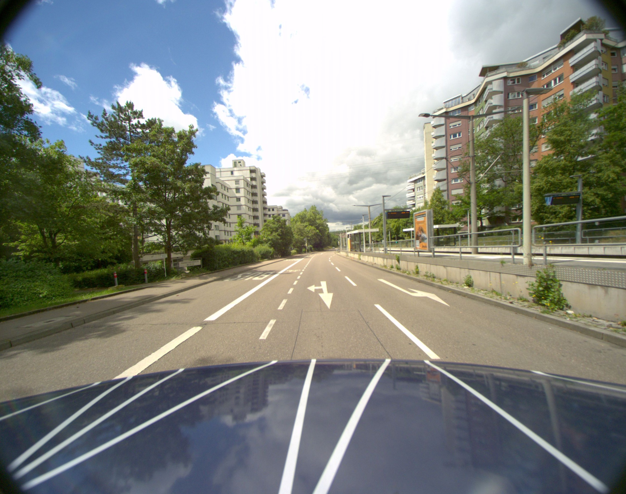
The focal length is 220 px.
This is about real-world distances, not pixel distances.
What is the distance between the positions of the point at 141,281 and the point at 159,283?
68.4 inches

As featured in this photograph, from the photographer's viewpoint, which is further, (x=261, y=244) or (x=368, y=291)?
(x=261, y=244)

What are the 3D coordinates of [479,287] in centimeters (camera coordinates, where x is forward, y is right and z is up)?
(659, 496, -115)

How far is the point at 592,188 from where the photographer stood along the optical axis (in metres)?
21.4

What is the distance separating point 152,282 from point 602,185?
3743cm

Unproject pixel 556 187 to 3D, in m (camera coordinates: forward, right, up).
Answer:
(20.44, 22.55, 5.79)

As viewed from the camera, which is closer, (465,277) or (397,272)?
(465,277)

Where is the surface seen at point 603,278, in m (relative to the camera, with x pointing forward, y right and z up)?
(3.80, 5.01, -0.51)

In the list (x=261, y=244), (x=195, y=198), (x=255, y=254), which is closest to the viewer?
(x=195, y=198)

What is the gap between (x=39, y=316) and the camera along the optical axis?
5896 mm

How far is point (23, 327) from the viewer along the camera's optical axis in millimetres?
5145

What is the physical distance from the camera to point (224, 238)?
63850 millimetres

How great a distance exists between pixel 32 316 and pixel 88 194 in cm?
1916

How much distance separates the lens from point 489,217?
43.4m

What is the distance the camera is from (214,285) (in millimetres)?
10956

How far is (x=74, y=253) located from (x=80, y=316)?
19.5 metres

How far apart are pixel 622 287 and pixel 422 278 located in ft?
21.4

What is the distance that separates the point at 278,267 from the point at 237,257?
4.09 metres

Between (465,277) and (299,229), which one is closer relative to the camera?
(465,277)

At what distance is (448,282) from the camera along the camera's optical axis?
8.13 meters

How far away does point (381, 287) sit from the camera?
906 centimetres

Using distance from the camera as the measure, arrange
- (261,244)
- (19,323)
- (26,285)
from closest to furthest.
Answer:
(19,323), (26,285), (261,244)

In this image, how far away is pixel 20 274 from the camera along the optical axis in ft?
25.8
